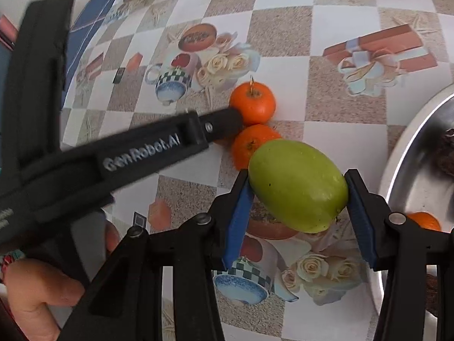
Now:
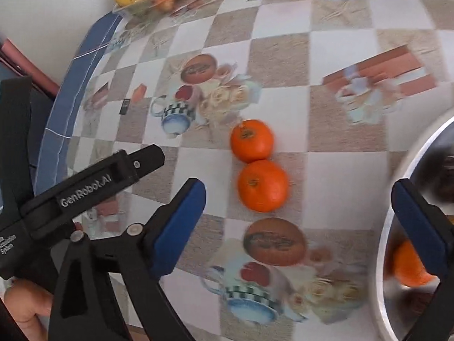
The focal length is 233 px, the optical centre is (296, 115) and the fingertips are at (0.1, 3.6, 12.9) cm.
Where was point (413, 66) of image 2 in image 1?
[415, 44]
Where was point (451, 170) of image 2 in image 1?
[448, 147]
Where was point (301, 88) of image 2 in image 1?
[301, 58]
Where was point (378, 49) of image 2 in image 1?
[380, 25]
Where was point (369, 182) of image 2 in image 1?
[368, 154]
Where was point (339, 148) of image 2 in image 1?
[338, 118]
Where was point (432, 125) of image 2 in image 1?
[431, 101]
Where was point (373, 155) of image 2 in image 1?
[372, 127]
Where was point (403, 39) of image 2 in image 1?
[405, 18]
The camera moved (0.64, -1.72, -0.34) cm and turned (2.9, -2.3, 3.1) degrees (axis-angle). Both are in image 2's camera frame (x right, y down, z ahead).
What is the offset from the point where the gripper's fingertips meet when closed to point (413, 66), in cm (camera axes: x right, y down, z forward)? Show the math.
Match in image 1: (415, 44)
Lens distortion: too large to triangulate
Depth ≈ 19.5 cm
Right of the camera ≈ 10.9 cm
Down from the camera ≈ -4.6 cm
Offset = (right, down, depth) − fingertips = (10.9, -4.6, 19.5) − (0.1, 3.6, 12.9) = (10.8, -8.2, 6.6) cm
Would the fingertips close on that exact spot? no
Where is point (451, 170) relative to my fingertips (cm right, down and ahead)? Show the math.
Match in image 1: (448, 147)
Lens distortion: too large to triangulate
Depth ≈ 13.6 cm
Right of the camera ≈ 11.0 cm
Down from the camera ≈ 3.9 cm
Offset = (right, down, depth) − fingertips = (11.0, 3.9, 13.6) − (0.1, 3.6, 12.9) = (10.9, 0.3, 0.7) cm
Would the fingertips close on that exact spot? no
